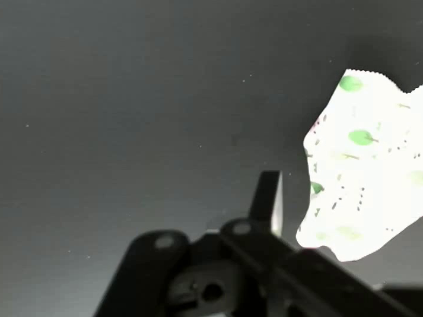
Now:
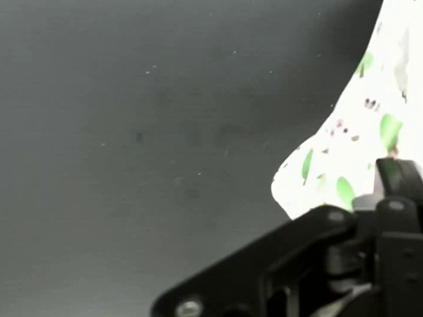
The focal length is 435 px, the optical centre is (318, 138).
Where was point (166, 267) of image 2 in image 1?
hidden
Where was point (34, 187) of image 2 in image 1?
[137, 180]
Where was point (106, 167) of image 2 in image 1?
[201, 164]
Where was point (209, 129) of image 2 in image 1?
[299, 131]
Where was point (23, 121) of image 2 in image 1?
[126, 124]
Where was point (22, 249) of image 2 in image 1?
[127, 231]
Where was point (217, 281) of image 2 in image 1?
on the gripper
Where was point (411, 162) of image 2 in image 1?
moved
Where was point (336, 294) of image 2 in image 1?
on the gripper
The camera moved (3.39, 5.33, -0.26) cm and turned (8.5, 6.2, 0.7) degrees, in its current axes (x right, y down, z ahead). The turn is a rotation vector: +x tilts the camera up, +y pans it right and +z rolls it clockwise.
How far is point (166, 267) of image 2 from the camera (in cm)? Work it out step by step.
Match in image 1: hidden, so can't triangulate
Depth ≈ 39.1 cm
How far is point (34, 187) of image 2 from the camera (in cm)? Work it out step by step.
Match in image 1: (137, 180)
Lens distortion: small
Corrected for the turn = (137, 180) rotated by (-8.5, -6.2, -0.7) degrees = (74, 254)
Disparity in y = 254 − 187 = 67 px
Pixels from centre = 254 − 138 = 116 px
Depth = (focal length × move down − pixels from centre × move ahead) / disparity = (435 × 5.33 − 116 × (-0.26)) / 67 = (2318.55 − (-30.16)) / 67 = 2348.71 / 67 = 35.1 cm
